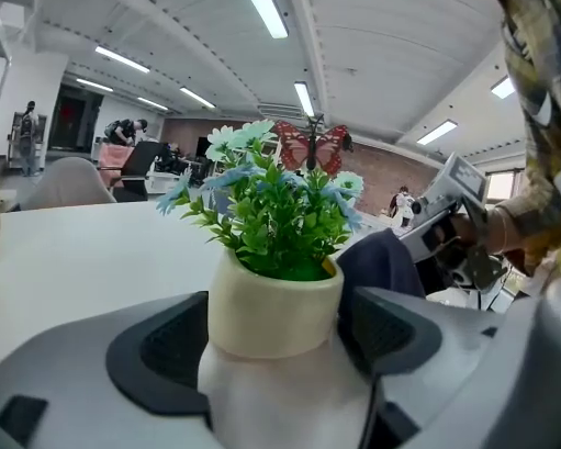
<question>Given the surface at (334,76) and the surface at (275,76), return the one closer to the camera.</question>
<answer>The surface at (334,76).</answer>
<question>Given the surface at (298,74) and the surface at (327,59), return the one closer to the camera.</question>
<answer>The surface at (327,59).</answer>
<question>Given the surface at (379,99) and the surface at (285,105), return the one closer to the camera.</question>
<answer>The surface at (379,99).</answer>
